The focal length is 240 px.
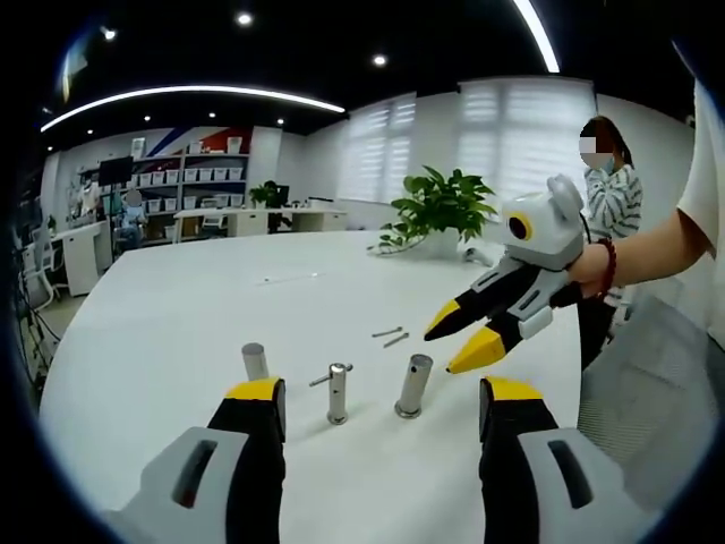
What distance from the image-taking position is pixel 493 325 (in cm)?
18.1

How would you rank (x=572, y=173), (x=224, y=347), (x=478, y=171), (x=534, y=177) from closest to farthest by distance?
(x=224, y=347)
(x=572, y=173)
(x=534, y=177)
(x=478, y=171)

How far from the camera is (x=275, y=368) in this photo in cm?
24.1

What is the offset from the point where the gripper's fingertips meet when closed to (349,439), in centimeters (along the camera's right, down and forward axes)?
(-2.8, 8.0, 5.4)

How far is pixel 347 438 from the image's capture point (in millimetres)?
171

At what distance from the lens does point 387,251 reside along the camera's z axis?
0.93 meters

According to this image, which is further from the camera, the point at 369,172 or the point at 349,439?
the point at 369,172

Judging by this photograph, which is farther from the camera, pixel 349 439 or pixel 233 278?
pixel 233 278

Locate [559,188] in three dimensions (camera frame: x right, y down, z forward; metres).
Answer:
(0.152, -0.074, 0.149)

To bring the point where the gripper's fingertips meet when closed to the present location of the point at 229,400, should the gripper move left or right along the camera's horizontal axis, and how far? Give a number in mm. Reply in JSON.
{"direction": "left", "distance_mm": 65}

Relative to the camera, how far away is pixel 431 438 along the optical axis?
0.578 ft

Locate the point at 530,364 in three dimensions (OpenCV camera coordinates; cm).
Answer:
(22.7, 13.1, 28.8)

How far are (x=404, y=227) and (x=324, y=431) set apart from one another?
0.79 meters

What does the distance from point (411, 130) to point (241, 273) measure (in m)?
3.29

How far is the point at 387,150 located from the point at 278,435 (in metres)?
3.81

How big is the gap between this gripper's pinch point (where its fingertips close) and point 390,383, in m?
0.14

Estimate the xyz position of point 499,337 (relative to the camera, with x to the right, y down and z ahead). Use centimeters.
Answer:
(9.7, 4.8, 17.0)

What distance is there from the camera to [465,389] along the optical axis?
242 mm

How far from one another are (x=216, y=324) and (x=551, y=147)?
2.80 meters

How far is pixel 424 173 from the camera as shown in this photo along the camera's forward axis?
290.6cm

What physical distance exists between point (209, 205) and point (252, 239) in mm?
4350

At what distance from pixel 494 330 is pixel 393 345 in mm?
170

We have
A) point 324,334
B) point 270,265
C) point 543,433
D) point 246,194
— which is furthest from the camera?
point 246,194

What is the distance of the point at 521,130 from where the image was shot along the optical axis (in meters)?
1.89

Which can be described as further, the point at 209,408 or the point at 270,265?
the point at 270,265

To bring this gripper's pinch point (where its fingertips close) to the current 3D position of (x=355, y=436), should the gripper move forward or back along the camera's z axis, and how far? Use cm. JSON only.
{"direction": "forward", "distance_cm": 5.8}

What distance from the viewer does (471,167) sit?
240.5 cm
